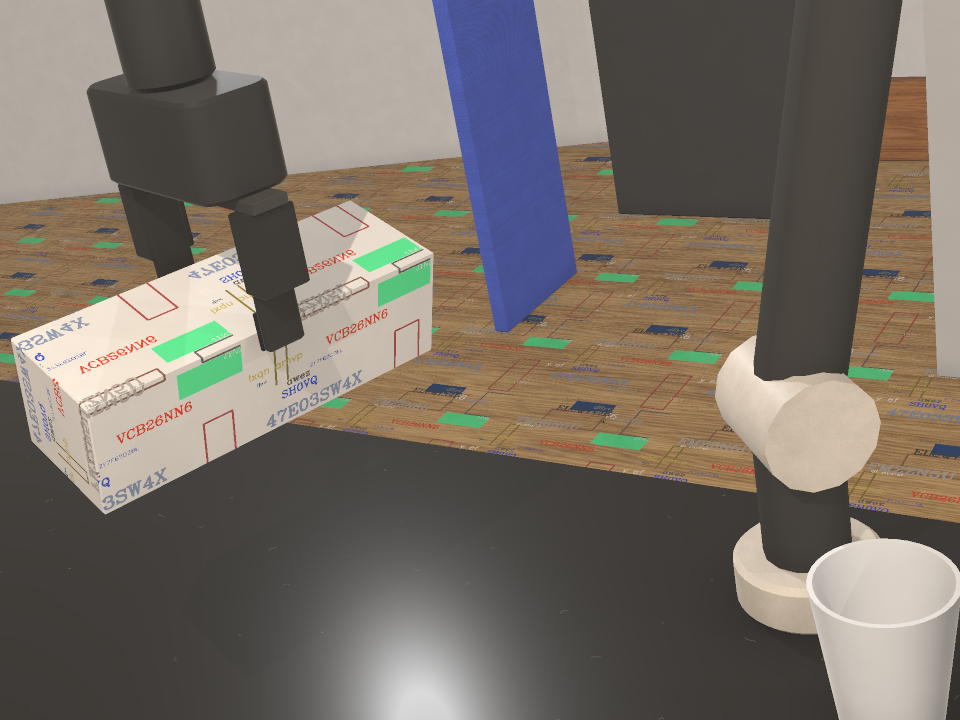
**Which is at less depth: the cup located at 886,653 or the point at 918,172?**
the cup located at 886,653

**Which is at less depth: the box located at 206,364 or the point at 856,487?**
the box located at 206,364

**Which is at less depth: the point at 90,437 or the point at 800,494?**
the point at 90,437

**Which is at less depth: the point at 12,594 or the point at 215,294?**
the point at 215,294

